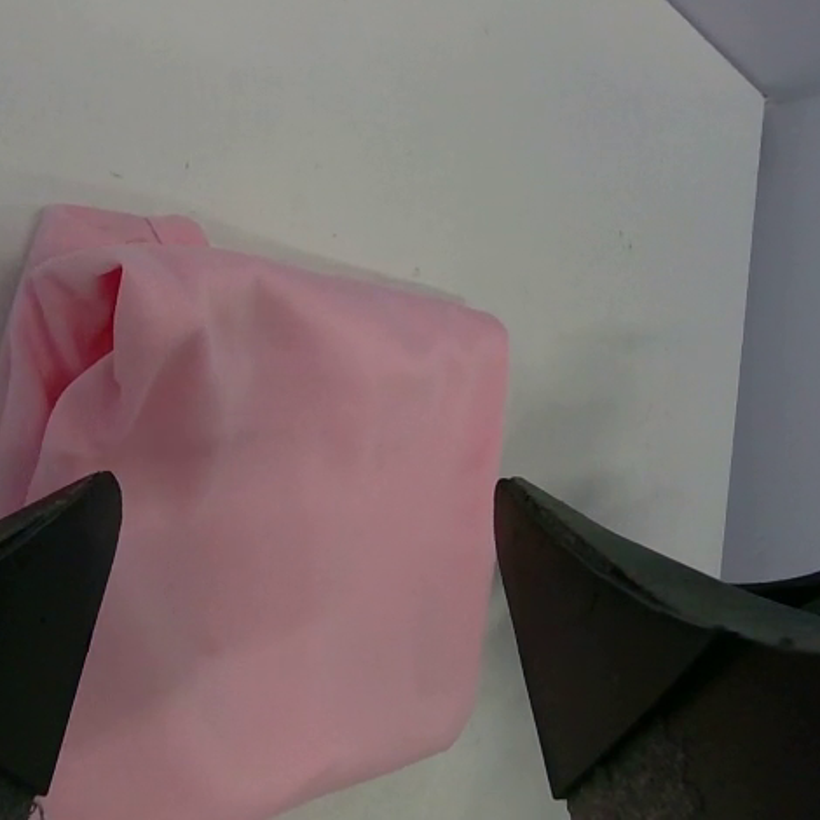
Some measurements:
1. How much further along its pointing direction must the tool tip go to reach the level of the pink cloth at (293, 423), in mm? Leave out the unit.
58
